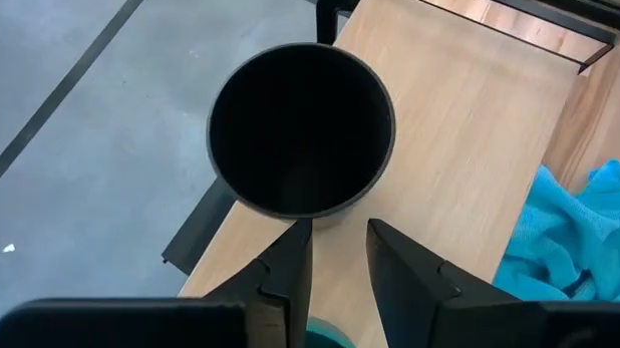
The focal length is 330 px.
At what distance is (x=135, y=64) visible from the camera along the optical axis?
1575mm

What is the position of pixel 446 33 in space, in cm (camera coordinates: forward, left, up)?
(28.6, -12.2, 12.5)

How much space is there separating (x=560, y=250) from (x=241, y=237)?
0.337 meters

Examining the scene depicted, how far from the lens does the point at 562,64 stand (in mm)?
270

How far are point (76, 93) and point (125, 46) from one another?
324mm

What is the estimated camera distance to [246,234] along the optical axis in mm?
253

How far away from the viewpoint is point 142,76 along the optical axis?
5.089 ft

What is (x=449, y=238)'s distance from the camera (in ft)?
0.805

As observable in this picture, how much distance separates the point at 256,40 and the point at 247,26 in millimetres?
99

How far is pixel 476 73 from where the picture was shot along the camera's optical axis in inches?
10.81

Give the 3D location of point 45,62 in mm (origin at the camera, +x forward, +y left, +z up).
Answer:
(1635, 1320, 556)

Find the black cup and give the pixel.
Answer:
(304, 130)

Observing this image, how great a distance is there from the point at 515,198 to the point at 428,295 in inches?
9.07

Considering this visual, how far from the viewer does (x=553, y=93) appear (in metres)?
0.265

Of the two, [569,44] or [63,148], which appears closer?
[569,44]

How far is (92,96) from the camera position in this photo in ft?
5.065

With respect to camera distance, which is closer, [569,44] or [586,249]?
[586,249]

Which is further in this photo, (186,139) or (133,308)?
(186,139)
